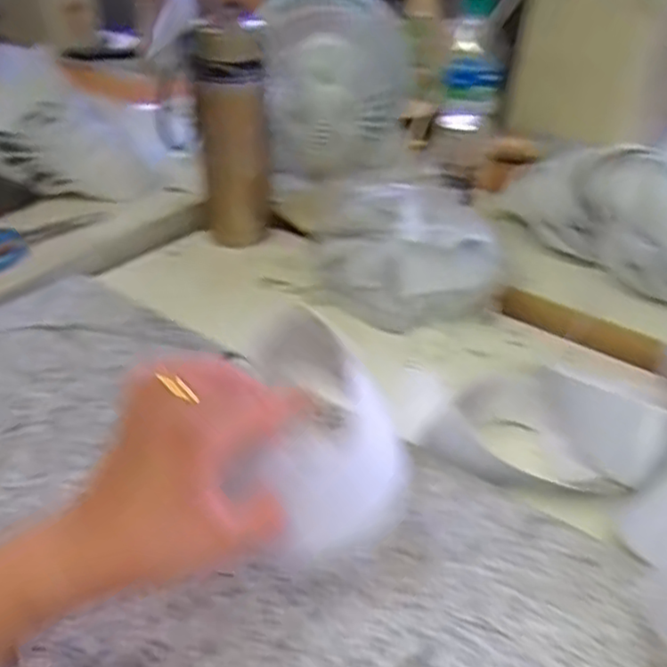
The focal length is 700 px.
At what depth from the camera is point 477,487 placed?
1.531 ft

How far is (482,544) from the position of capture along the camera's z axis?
424 millimetres

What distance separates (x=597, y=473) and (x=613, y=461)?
0.013m

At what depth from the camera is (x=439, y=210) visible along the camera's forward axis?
0.678m

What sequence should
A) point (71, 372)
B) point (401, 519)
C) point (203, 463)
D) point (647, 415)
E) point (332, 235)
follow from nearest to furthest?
point (203, 463)
point (401, 519)
point (647, 415)
point (71, 372)
point (332, 235)

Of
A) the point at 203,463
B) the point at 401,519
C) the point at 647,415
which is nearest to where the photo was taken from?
the point at 203,463

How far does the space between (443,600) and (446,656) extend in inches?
1.32

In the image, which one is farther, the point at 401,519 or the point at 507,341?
the point at 507,341

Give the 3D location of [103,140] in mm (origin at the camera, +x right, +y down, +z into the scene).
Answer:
(-274, -230, 839)

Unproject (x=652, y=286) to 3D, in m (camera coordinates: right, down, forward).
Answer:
(0.288, -0.042, 0.646)

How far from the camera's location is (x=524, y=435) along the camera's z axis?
20.77 inches

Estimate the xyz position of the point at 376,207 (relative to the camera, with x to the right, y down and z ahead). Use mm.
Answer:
(40, -120, 671)

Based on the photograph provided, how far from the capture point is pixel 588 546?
425 millimetres

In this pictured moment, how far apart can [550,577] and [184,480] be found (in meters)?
0.221

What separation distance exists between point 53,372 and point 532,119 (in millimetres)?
637

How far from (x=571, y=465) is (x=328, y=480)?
206mm

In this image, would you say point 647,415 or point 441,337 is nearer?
point 647,415

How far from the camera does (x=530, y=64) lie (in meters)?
0.854

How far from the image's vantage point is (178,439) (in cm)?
32.6

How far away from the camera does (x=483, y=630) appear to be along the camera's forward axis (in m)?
0.377

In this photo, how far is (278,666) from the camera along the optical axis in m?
0.359

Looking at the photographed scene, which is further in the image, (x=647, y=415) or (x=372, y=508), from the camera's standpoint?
(x=647, y=415)

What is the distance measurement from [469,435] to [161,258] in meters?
0.442
